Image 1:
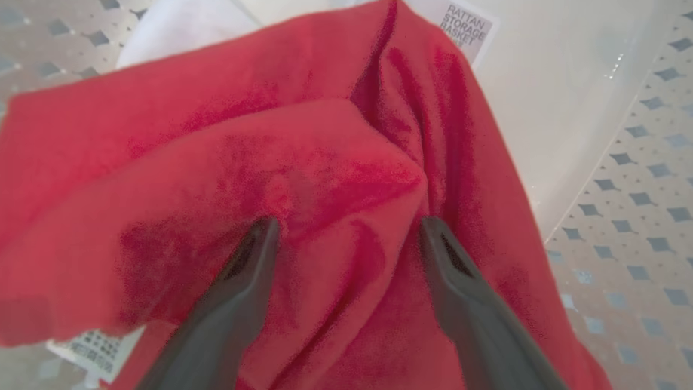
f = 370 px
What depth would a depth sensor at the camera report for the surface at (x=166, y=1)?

approx. 15.1 centimetres

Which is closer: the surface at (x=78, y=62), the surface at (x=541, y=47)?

the surface at (x=78, y=62)

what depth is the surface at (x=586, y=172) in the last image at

approx. 15.0 centimetres

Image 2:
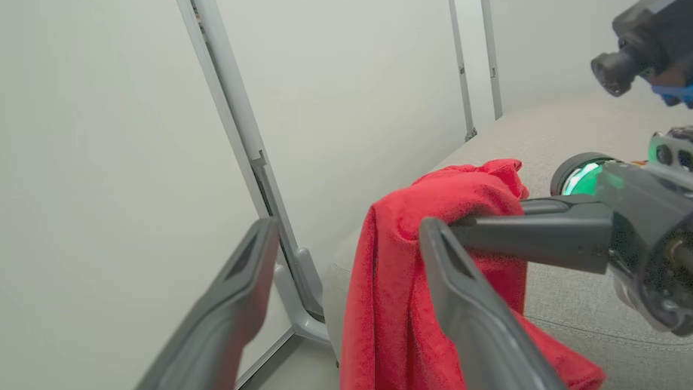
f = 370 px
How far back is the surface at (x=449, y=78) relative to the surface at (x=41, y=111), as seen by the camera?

approx. 87.8 centimetres

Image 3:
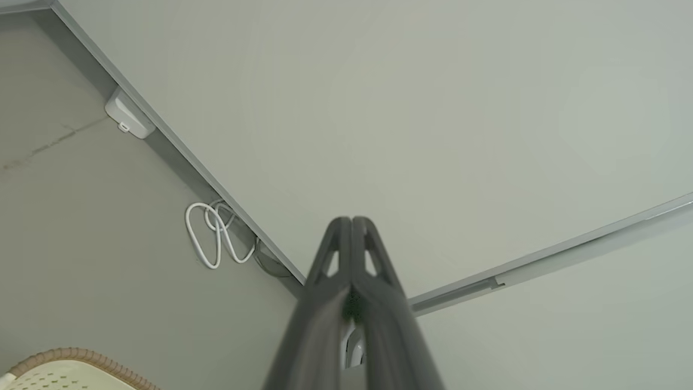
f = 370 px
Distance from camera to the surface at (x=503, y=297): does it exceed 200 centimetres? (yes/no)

no

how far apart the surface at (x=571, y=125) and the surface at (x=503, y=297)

approx. 47.0 centimetres

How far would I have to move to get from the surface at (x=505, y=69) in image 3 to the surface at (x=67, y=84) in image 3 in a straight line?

approx. 80.6 centimetres

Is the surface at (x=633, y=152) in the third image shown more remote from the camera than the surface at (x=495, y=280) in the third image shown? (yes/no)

no

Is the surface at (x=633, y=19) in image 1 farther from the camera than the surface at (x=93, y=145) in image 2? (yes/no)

no

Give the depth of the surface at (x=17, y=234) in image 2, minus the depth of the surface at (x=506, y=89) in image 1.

36.4 centimetres

